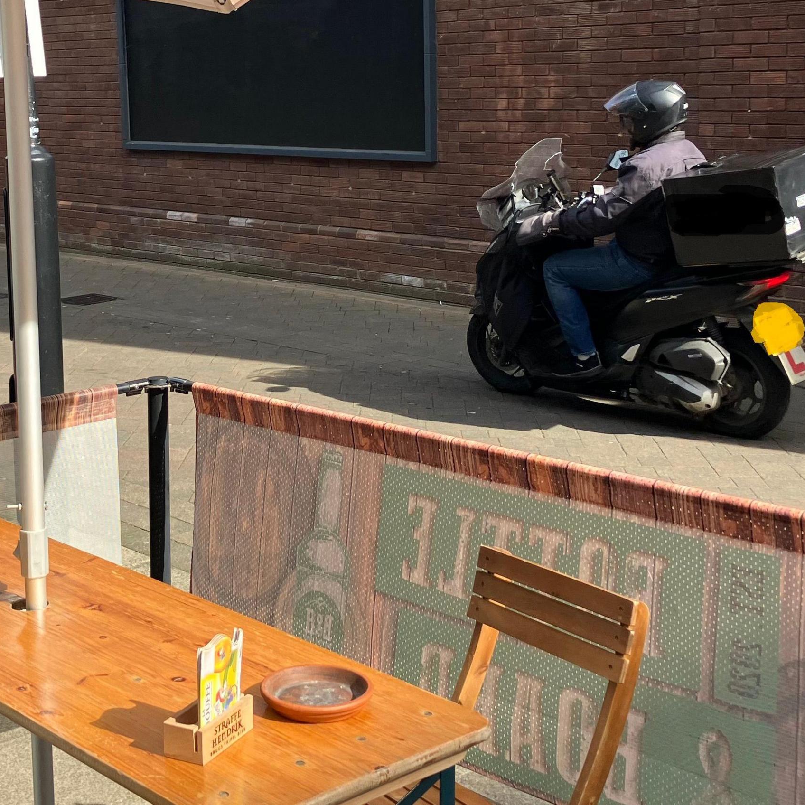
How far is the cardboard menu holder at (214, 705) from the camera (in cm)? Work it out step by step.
Endpoints: (241, 628), (179, 759)
Real span ≈ 24.2 cm
Span in the image = √((241 - 179)² + (759 - 628)²) = 145 px
Focal length ≈ 1510 px
Depth = focal length · real span / span in the image = 1510 · 24.2 / 145 = 252.0 cm
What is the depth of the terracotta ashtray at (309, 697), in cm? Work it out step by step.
Endpoints: (261, 692), (371, 692)
Real span ≈ 20.0 cm
Span in the image = 371 - 261 = 110 px
Depth = focal length · real span / span in the image = 1510 · 20.0 / 110 = 274.5 cm
